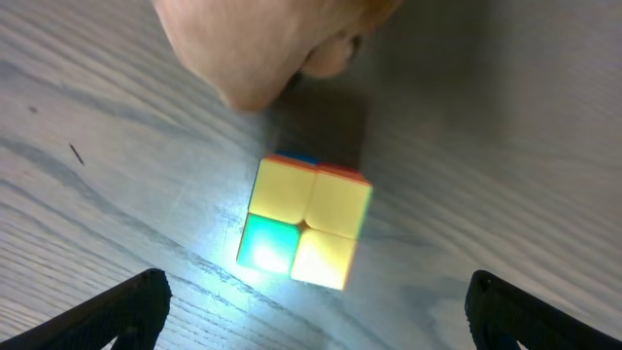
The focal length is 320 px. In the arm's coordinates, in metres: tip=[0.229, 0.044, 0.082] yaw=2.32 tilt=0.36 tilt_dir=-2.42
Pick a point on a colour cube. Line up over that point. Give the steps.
Colour cube: at (312, 194)
Where the gripper would land: (310, 244)
Error right in the image ≈ 0.000 m
Error up in the image ≈ 0.022 m
Image right, in the arm's axes = (cos(yaw), sin(yaw)) = (cos(2.32), sin(2.32)) = (-0.681, 0.732)
Image up, in the arm's axes = (-sin(yaw), cos(yaw)) = (-0.732, -0.681)
Move = error right * image right + error up * image up = 0.000 * (-0.681, 0.732) + 0.022 * (-0.732, -0.681) = (-0.016, -0.015) m
Target = tip + move = (0.229, 0.044) + (-0.016, -0.015) = (0.213, 0.029) m
Distance to move = sqrt((-0.016)^2 + (-0.015)^2) = 0.022 m
Lined up before the move (within 0.02 m)? 0.022 >= 0.02, so no
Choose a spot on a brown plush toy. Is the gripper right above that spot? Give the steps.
Brown plush toy: at (245, 42)
Where the gripper would land: (310, 244)
Error right in the image ≈ -0.024 m
Error up in the image ≈ 0.078 m
Image right, in the arm's axes = (cos(yaw), sin(yaw)) = (cos(2.32), sin(2.32)) = (-0.681, 0.732)
Image up, in the arm's axes = (-sin(yaw), cos(yaw)) = (-0.732, -0.681)
Move = error right * image right + error up * image up = -0.024 * (-0.681, 0.732) + 0.078 * (-0.732, -0.681) = (-0.041, -0.071) m
Target = tip + move = (0.229, 0.044) + (-0.041, -0.071) = (0.188, -0.027) m
Distance to move = sqrt((-0.041)^2 + (-0.071)^2) = 0.082 m
Lined up (within 0.02 m)? 0.082 >= 0.02, so no
